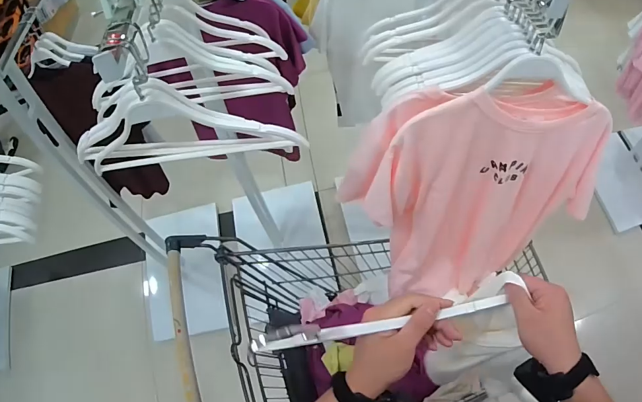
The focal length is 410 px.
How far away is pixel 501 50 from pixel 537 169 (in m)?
0.27

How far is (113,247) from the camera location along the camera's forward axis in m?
1.52

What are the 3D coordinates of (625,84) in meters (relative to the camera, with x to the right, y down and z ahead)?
(1.340, -0.538, 1.393)

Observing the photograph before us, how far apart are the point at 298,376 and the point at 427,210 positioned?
0.48 meters

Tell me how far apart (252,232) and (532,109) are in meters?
1.41

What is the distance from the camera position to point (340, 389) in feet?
1.37

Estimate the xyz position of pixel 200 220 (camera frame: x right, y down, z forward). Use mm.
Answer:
(-562, 91, 1821)

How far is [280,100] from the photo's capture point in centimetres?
122.3

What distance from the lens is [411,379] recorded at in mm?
835

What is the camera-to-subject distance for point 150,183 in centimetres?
135.7

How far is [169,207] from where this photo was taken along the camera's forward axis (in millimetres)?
1911

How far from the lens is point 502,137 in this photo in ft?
1.95

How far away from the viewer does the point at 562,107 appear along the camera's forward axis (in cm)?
54.6

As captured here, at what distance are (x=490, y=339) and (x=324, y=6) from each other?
97.3cm

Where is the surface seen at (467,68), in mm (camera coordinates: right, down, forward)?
(199, -188, 524)

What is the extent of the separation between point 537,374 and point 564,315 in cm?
8.2

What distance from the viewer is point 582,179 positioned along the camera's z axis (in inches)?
26.94
